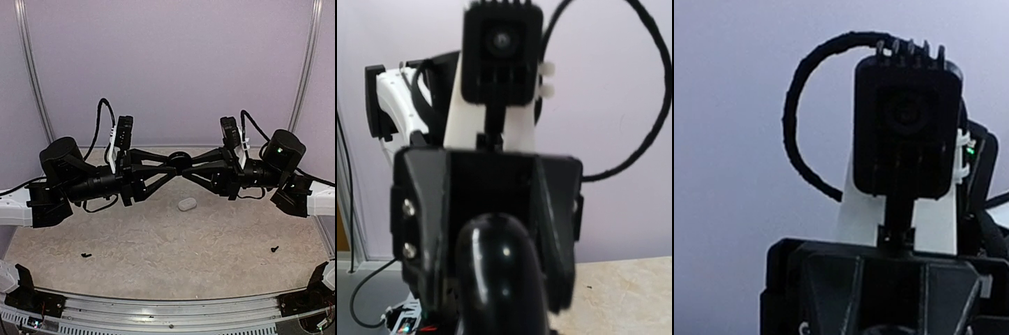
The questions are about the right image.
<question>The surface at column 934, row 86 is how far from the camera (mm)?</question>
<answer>153 mm.</answer>
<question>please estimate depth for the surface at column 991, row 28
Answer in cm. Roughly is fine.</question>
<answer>64 cm.</answer>
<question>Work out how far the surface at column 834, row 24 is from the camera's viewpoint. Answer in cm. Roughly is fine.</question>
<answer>68 cm.</answer>
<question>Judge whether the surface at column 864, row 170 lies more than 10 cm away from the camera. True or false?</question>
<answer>True.</answer>
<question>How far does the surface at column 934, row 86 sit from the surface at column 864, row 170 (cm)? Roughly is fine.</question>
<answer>4 cm.</answer>
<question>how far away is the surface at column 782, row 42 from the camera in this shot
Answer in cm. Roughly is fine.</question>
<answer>70 cm.</answer>
